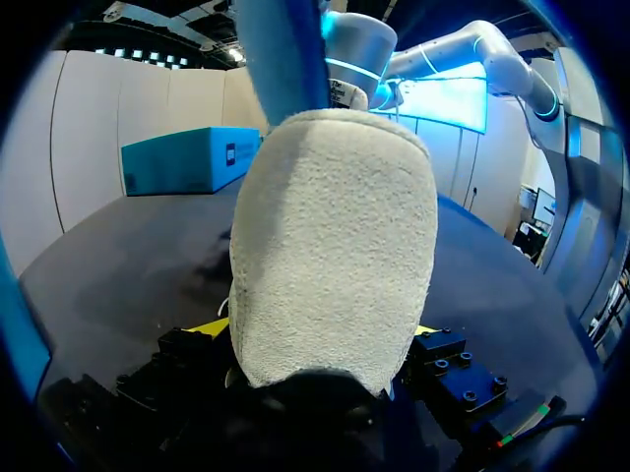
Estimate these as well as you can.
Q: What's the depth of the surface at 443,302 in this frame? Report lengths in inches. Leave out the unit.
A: 6.3
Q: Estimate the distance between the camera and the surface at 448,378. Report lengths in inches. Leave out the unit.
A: 1.9
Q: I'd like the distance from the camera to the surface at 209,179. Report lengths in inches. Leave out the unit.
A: 14.8
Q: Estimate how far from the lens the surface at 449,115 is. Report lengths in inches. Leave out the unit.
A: 44.7
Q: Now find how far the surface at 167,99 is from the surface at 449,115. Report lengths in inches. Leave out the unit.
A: 111.2
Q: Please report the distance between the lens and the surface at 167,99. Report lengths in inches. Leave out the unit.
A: 60.0
